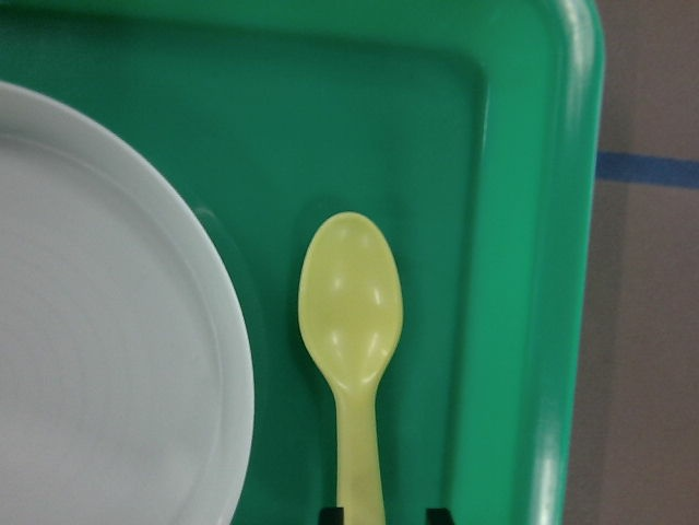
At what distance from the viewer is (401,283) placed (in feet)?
0.56

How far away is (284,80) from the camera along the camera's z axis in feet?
0.55

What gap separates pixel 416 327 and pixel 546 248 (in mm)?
49

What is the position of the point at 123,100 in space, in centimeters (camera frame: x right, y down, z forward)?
(-7.3, -5.4, 16.5)

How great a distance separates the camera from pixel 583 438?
6.96 inches

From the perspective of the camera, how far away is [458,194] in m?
0.17

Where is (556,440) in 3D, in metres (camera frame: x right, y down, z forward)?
(0.058, 0.049, 0.143)

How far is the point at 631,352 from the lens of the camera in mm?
178

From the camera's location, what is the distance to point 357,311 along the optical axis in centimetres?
16.0

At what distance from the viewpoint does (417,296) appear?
0.17m

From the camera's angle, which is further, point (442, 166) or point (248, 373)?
point (442, 166)

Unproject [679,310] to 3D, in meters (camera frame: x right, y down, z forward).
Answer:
(0.117, 0.016, 0.179)

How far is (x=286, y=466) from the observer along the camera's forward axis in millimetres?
168

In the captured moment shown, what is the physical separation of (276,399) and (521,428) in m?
0.08

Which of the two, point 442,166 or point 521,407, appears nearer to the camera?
point 521,407

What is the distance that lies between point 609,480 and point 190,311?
15.5 cm

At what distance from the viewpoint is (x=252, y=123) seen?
167mm

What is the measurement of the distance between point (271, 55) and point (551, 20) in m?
0.09

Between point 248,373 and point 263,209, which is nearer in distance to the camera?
point 248,373

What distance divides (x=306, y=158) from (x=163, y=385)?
0.09m

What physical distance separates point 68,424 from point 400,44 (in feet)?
0.54
